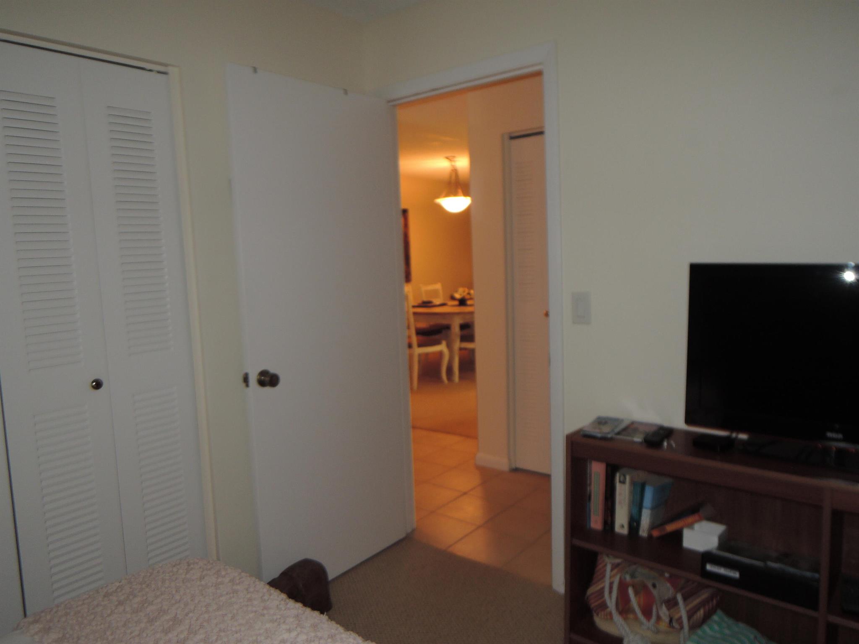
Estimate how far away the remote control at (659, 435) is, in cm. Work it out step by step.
Opposite edges: (646, 446), (671, 427)
Physical size across the view: about 9.8 cm
Size in pixels = sqrt((671 - 646)^2 + (446 - 427)^2) = 31 px
Focal length: about 600 px
Depth = focal length * physical size / size in pixels = 600 * 9.8 / 31 = 189.7 cm
